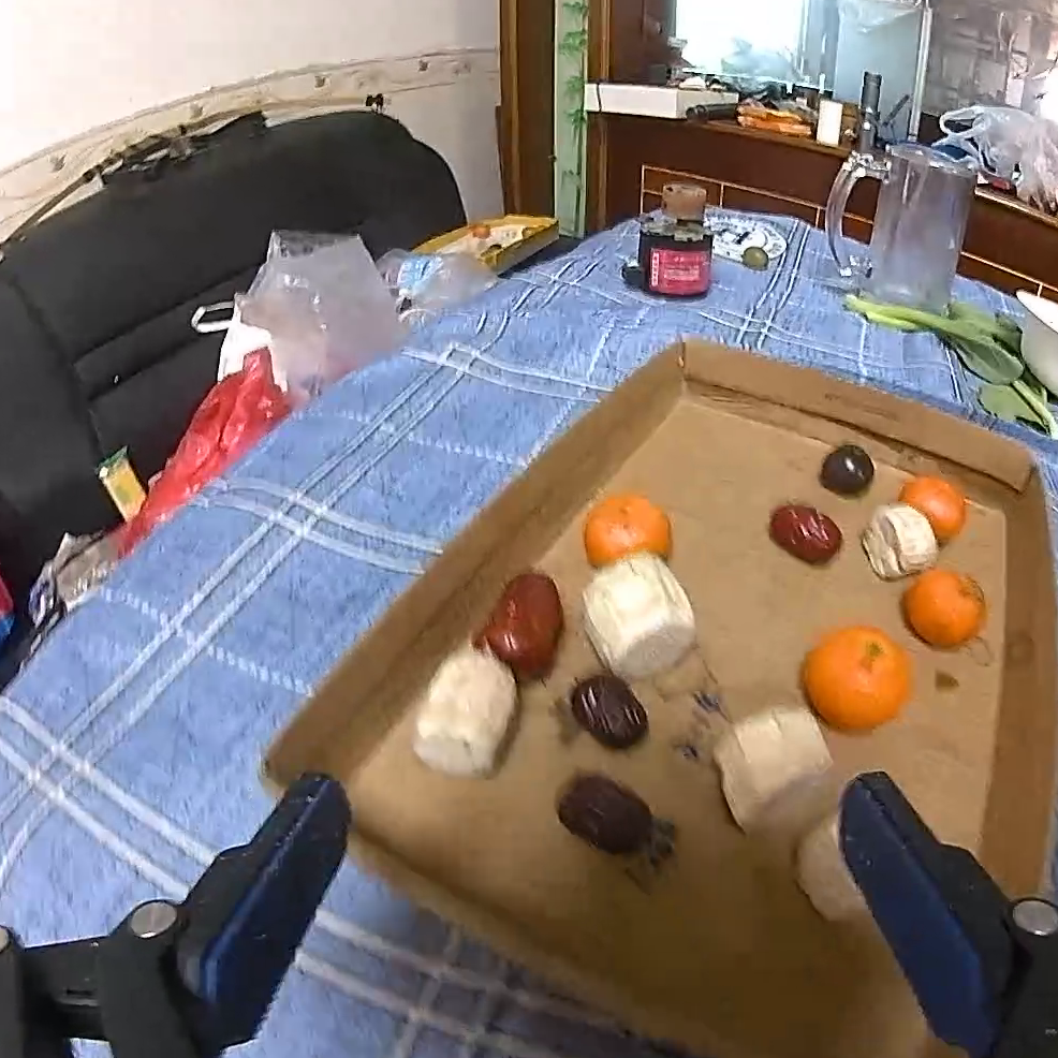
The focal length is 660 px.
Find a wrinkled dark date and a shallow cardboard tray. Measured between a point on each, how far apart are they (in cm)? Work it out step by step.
Wrinkled dark date: pixel (523, 632), depth ≈ 21.0 cm
Shallow cardboard tray: pixel (714, 957), depth ≈ 15.9 cm
Offset in the image plane ≈ 10.3 cm
Depth offset = 21.0 - 15.9 = 5.1 cm
Distance = √(offset in the image plane² + depth offset²) = √(10.3² + 5.1²) = 11.5 cm
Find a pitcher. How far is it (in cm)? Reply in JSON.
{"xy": [916, 231], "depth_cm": 42.9}
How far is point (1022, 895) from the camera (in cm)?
14.0
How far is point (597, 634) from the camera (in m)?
0.214
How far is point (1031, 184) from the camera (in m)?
0.715
